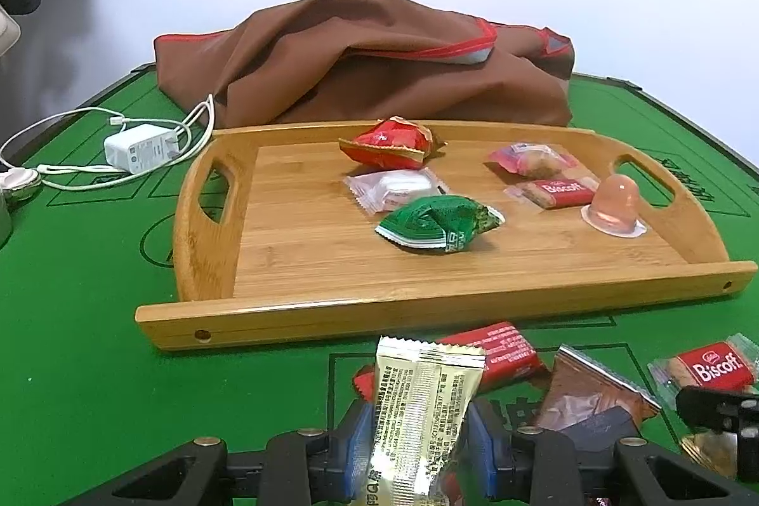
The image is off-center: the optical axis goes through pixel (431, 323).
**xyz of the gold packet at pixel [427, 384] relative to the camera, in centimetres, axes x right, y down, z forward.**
0.1, 2.7, 14.6

